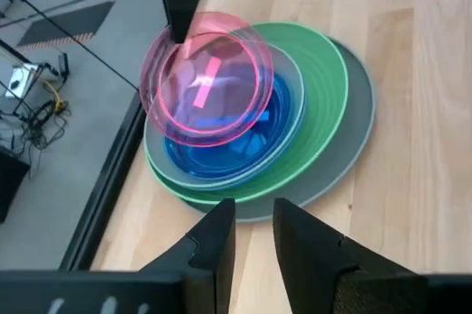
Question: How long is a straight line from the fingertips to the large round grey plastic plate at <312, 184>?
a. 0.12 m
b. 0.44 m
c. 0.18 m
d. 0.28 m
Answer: c.

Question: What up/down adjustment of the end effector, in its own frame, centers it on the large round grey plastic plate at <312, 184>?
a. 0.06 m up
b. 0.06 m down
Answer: b.

